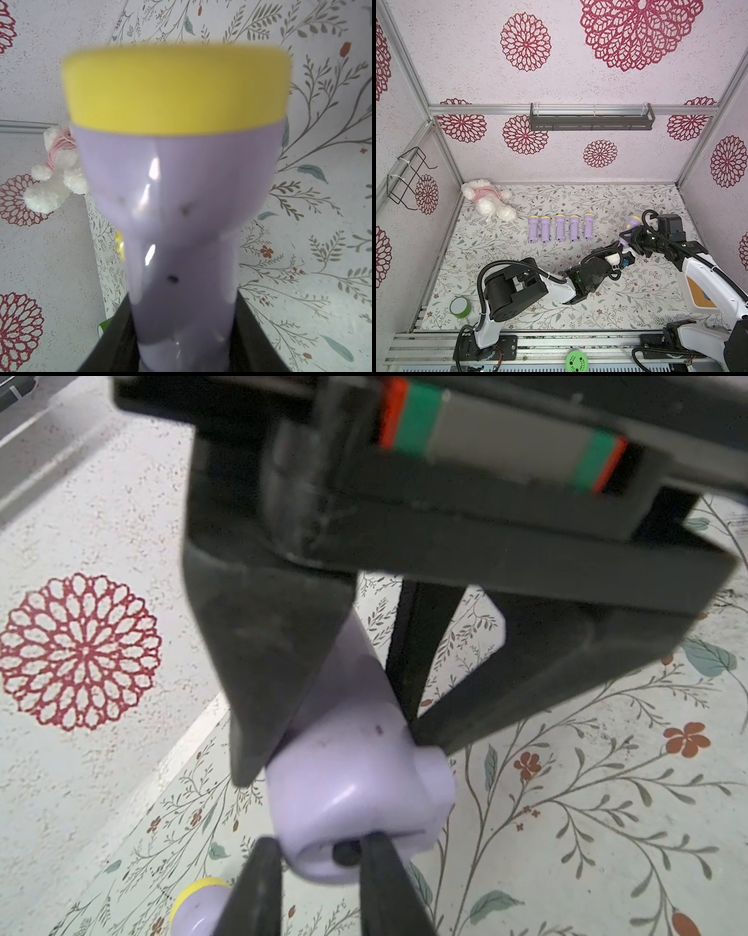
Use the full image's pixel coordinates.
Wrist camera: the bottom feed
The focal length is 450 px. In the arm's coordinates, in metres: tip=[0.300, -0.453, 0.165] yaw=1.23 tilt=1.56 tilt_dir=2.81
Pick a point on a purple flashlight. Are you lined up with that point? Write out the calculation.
Purple flashlight: pixel (343, 781)
Going straight down, the gripper lands at: (330, 855)
Error right in the picture ≈ 0.013 m
Error up in the picture ≈ 0.002 m
Picture right, in the arm's axes = (cos(yaw), sin(yaw)) = (cos(1.23), sin(1.23)) = (0.334, 0.942)
Picture up, in the arm's axes = (-sin(yaw), cos(yaw)) = (-0.942, 0.334)
Move = error right × picture right + error up × picture up = 0.013 × (0.334, 0.942) + 0.002 × (-0.942, 0.334) = (0.002, 0.013) m
New position = tip + move = (0.300, -0.453) + (0.002, 0.013) = (0.302, -0.440) m
Length of the move = √(0.002² + 0.013²) = 0.013 m
Lined up (within 0.02 m)? 0.013 < 0.02, so yes
